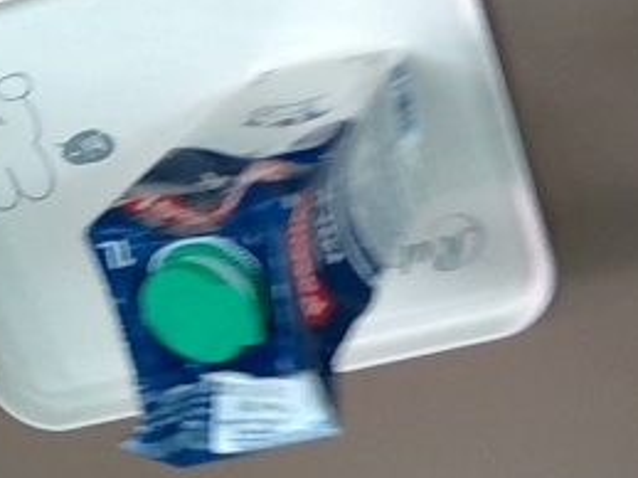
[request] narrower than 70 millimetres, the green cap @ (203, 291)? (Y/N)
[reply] Y.
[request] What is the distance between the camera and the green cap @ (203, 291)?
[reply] 254 millimetres.
